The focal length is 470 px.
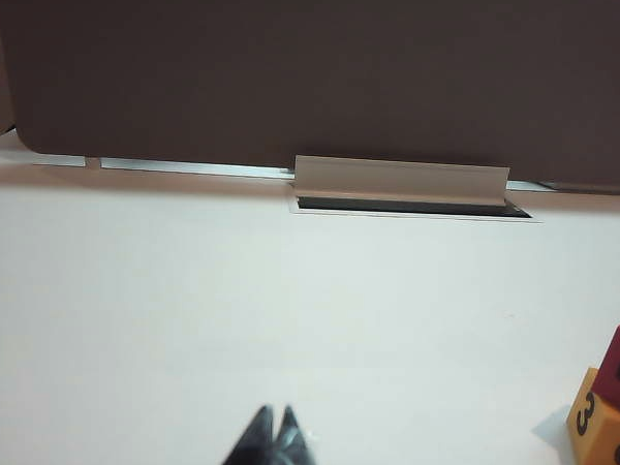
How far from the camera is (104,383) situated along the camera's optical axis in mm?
345

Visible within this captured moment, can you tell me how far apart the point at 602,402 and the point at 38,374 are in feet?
1.272

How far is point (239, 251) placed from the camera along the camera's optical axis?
1.815 ft

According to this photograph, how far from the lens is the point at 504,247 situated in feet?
2.069

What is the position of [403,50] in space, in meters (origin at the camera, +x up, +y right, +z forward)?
(0.281, 0.144, 0.724)

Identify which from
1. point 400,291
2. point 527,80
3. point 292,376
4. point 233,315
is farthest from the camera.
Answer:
point 527,80

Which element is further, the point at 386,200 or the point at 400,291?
the point at 386,200

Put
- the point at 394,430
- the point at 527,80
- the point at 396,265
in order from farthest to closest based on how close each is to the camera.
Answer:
the point at 527,80 → the point at 396,265 → the point at 394,430

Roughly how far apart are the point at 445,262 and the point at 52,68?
62.5cm

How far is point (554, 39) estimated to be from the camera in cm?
73.5

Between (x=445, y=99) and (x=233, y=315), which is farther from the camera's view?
(x=445, y=99)

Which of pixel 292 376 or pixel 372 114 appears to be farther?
pixel 372 114

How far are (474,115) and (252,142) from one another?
1.225 ft

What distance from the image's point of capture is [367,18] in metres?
0.699

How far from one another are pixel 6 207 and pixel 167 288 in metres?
0.301

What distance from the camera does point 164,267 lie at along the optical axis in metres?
0.505

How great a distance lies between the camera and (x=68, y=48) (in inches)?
27.20

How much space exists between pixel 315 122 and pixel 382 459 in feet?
1.867

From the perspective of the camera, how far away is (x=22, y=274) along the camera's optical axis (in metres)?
0.469

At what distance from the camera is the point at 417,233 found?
0.652m

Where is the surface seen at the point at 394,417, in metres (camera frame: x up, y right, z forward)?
(-0.133, 0.061, 0.335)

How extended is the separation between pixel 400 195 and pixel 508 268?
0.260 metres

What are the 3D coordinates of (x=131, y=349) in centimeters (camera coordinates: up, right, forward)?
(-9.4, -14.3, 38.1)
